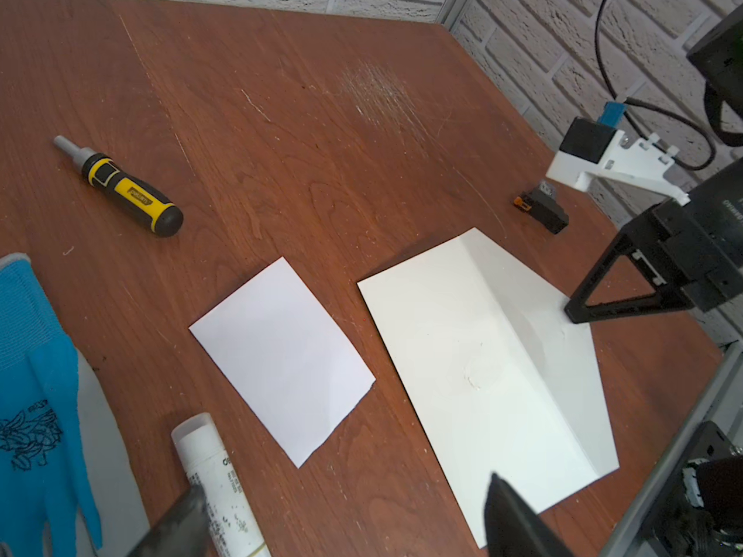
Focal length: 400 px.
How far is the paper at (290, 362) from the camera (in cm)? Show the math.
Real size: about 12.4 cm
Edge pixels: (234, 291), (338, 423)
Apparent size = sqrt((338 - 234)^2 + (423 - 291)^2) = 168 px
Distance from the camera = focal length * real size / apparent size = 400 * 12.4 / 168 = 29.5 cm
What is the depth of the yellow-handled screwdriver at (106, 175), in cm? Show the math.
Real size: about 12.4 cm
Edge pixels: (56, 137), (178, 229)
Apparent size = sqrt((178 - 56)^2 + (229 - 137)^2) = 153 px
Distance from the camera = focal length * real size / apparent size = 400 * 12.4 / 153 = 32.4 cm
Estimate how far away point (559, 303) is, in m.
0.455
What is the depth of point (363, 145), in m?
0.491
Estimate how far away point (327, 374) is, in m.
0.305
